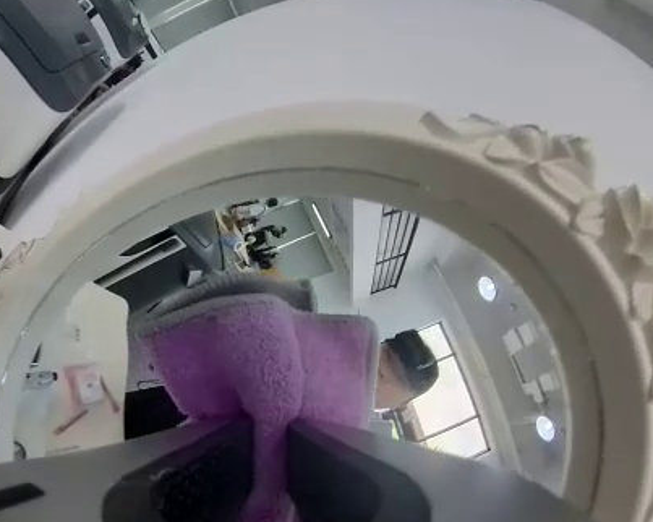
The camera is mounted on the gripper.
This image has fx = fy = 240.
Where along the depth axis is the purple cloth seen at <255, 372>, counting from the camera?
0.093 m.
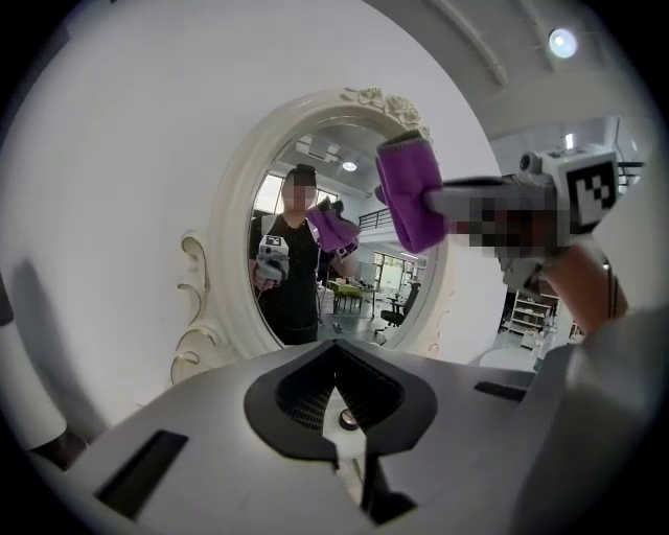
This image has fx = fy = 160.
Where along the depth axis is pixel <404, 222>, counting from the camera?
0.155 m.
